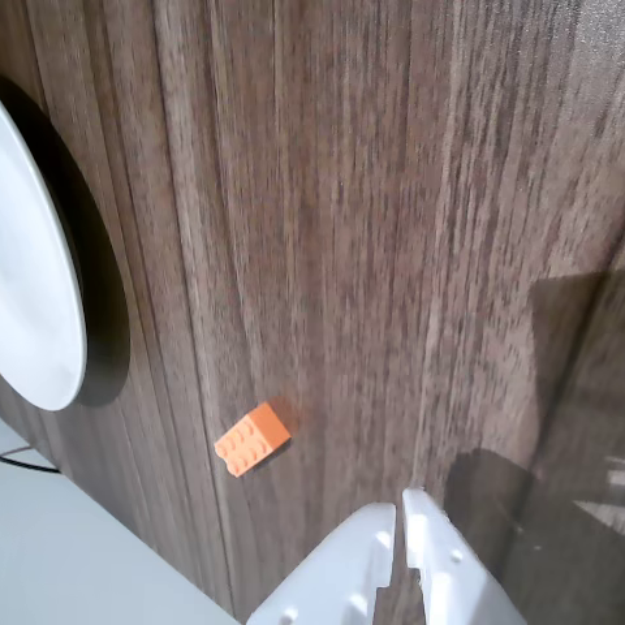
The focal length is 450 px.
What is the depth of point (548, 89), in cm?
8.8
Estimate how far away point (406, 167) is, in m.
0.111
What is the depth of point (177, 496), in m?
0.263
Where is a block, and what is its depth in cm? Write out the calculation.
Pixel: (258, 432)
Endpoints: (237, 422), (263, 458)
Apparent span = √((263 - 237)² + (458 - 422)²) = 44 px
True span ≈ 1.7 cm
Depth = focal length × true span / apparent span = 450 × 1.7 / 44 = 17.4 cm
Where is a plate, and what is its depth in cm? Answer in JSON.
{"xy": [24, 311], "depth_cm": 28.8}
